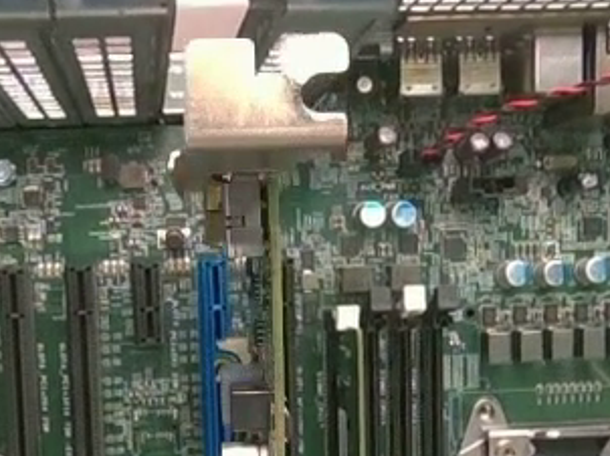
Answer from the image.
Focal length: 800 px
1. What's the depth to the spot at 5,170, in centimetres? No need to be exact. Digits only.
24
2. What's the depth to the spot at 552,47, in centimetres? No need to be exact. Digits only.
24
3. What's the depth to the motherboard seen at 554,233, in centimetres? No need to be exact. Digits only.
27
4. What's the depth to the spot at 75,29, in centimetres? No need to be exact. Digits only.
15
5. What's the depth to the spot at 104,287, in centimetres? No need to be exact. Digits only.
24
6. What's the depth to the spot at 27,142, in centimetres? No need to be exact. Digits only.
24
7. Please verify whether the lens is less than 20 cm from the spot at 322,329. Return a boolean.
False
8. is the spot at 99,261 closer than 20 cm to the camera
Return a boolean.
False
